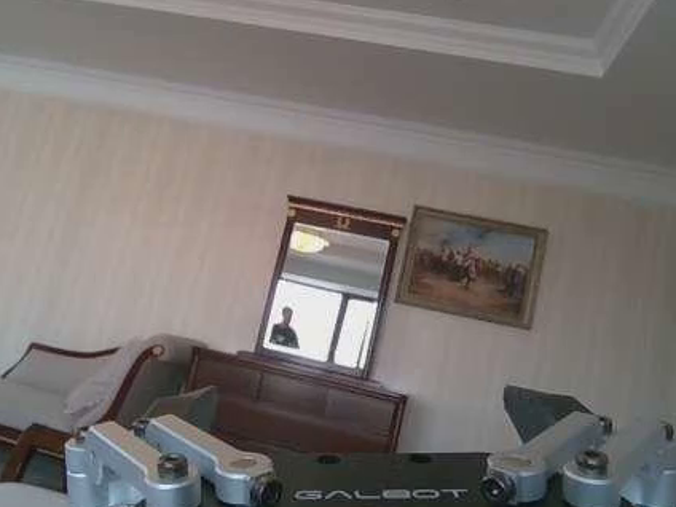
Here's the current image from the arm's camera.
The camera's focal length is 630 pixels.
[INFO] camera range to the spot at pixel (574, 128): 3.42 meters.
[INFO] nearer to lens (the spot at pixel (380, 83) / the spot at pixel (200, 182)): The spot at pixel (380, 83).
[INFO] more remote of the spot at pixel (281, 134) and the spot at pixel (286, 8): The spot at pixel (281, 134).
